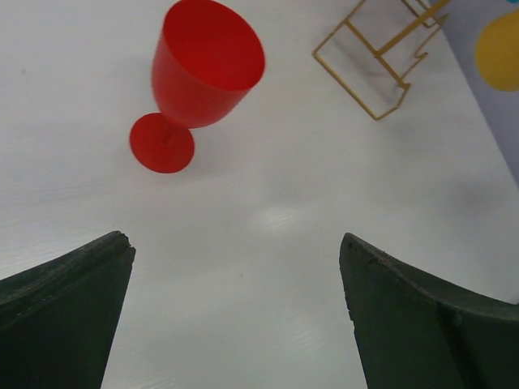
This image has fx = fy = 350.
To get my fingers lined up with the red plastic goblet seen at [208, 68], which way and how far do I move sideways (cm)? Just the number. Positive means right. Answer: -2.8
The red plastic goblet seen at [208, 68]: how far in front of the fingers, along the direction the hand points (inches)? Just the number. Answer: 7.6
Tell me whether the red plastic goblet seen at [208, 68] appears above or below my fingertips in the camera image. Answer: above
